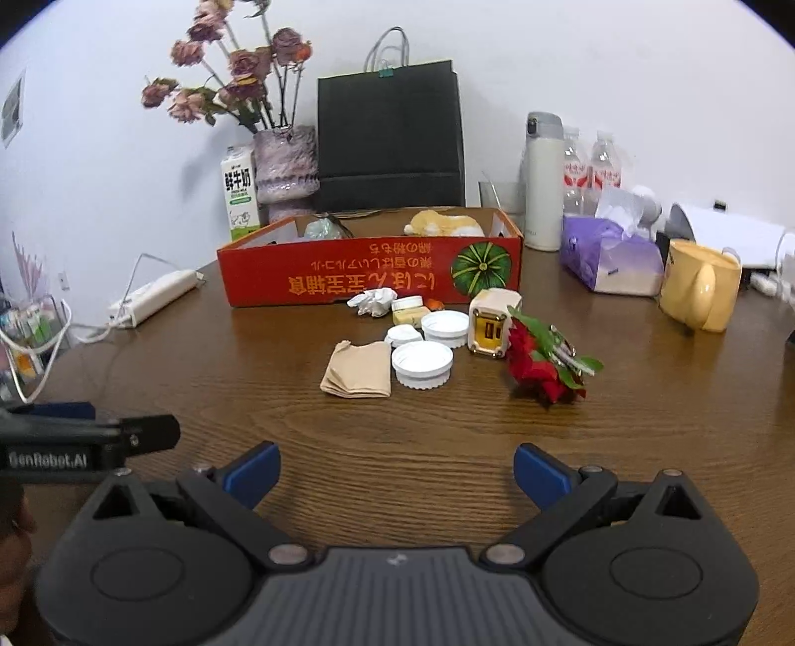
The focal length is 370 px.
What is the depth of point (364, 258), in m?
0.346
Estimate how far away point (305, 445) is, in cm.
20.0
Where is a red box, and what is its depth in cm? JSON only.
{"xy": [269, 268], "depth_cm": 36.5}
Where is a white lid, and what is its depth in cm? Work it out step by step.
Position in the image: (410, 301)
Endpoints: (391, 305), (422, 299)
Size in pixels = √((422 − 391)² + (305 − 299)²) = 32 px
Actual size ≈ 2.8 cm
Distance from the camera = focal length × actual size ÷ size in pixels = 370 × 2.8 ÷ 32 = 32.4 cm
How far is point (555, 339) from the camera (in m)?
0.209
